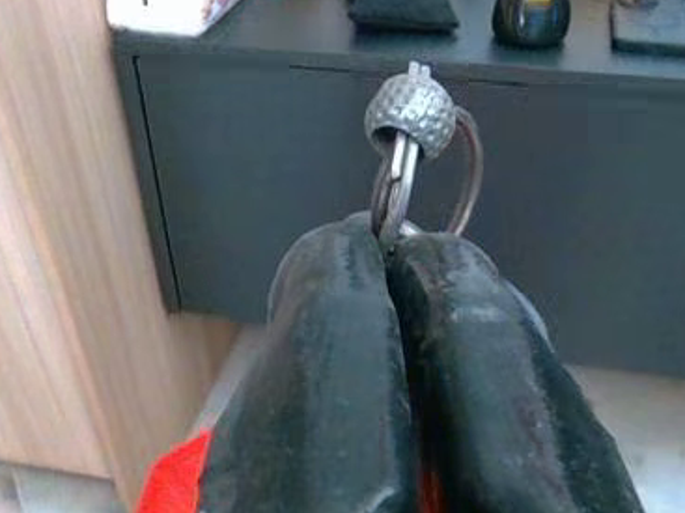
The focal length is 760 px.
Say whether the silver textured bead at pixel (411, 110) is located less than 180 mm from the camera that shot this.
yes
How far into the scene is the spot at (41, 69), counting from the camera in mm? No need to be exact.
roughly 639 mm
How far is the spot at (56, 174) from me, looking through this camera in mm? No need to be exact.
roughly 676 mm
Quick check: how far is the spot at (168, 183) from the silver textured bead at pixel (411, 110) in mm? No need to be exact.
roughly 749 mm
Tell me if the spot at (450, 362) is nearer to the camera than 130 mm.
yes
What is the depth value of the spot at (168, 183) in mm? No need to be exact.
roughly 818 mm
